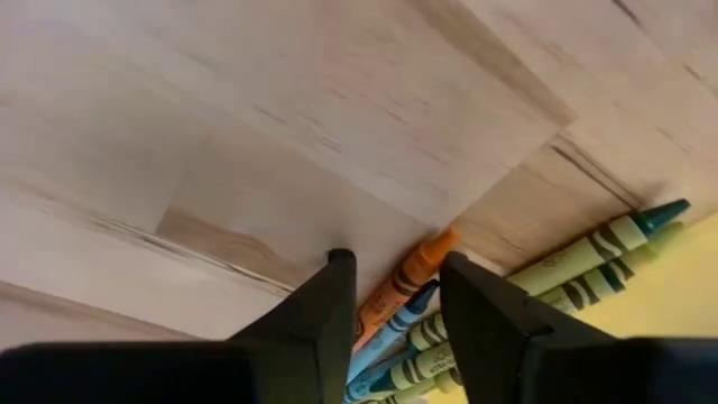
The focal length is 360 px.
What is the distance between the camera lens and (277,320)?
6.3 cm

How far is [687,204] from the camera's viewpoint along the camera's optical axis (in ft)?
0.29

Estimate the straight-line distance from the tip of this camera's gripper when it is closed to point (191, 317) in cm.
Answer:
7.0

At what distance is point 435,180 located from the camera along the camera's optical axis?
0.279ft

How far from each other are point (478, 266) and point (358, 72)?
2.17 inches

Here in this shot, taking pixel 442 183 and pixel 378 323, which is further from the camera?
pixel 378 323

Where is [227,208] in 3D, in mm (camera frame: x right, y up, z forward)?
(-34, -1, 88)

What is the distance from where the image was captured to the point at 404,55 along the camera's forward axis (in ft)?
0.22

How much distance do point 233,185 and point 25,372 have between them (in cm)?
5.3

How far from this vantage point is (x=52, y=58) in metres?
0.06

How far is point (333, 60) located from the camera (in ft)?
0.22

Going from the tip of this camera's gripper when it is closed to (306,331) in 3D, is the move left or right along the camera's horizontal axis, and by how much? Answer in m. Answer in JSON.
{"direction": "left", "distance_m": 0.020}

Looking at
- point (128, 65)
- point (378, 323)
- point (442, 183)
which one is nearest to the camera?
point (128, 65)

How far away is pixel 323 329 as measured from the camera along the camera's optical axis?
61 mm

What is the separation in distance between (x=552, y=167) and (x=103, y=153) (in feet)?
0.33

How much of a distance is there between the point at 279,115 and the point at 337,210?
1.09 inches

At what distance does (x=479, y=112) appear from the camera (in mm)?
74

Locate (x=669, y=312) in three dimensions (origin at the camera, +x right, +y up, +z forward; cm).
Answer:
(10.3, -3.7, 12.1)

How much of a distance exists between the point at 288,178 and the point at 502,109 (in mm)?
48

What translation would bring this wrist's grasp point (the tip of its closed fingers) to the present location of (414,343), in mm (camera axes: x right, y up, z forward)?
(6, -29, 12)

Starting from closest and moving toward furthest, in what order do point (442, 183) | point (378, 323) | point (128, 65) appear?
point (128, 65), point (442, 183), point (378, 323)

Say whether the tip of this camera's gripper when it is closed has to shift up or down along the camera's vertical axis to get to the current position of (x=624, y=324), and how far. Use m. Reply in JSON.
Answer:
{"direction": "down", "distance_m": 0.024}

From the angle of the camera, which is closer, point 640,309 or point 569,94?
point 569,94

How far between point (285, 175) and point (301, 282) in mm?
39

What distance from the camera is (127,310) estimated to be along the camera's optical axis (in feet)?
0.38

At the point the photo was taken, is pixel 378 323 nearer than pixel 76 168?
No

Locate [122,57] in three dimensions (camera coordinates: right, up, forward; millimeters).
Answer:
(-43, 26, 64)
